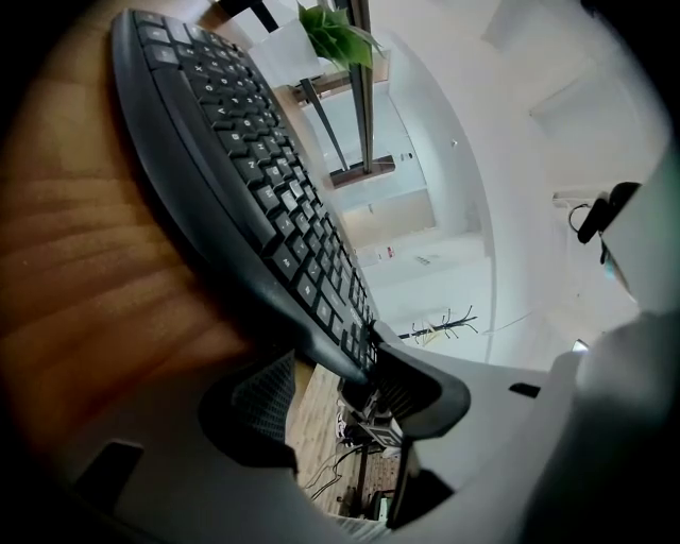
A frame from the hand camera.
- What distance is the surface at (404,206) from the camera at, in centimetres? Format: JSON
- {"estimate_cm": 338.3}
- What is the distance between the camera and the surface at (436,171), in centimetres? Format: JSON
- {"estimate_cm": 285.0}
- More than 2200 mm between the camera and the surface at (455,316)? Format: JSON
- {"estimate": false}
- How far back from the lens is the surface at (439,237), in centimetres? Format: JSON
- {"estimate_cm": 313.5}
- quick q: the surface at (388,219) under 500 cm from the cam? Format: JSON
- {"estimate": true}
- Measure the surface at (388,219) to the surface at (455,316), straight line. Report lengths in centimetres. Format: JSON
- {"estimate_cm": 264.3}
